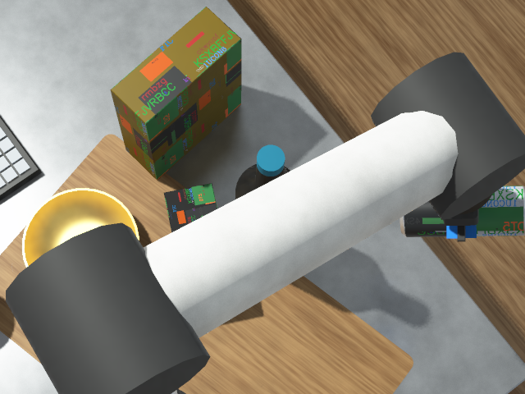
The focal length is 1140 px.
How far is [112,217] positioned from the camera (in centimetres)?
148.8

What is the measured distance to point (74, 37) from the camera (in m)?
1.584

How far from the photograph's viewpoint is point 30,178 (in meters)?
1.510

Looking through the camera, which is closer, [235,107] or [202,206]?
[202,206]

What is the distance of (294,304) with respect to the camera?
1470 mm

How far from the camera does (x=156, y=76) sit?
53.10 inches

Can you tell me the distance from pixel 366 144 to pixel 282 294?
57.7 cm

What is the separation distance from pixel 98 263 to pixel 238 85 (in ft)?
2.474

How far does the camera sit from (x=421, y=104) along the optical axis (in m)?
0.972

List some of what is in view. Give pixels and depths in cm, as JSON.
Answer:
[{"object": "box", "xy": [180, 93], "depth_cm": 134.3}]

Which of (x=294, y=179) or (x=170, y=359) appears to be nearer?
(x=170, y=359)

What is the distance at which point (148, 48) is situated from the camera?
158.1 centimetres

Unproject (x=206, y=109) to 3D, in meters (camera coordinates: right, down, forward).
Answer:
(-0.072, -0.112, 1.459)

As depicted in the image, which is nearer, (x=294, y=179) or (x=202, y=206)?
(x=294, y=179)

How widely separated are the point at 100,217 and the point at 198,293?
0.717 meters

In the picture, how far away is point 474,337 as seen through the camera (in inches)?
57.55

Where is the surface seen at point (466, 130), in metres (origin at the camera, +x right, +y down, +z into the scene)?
(0.171, -0.055, 0.959)

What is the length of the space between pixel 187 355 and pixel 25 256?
2.416 ft
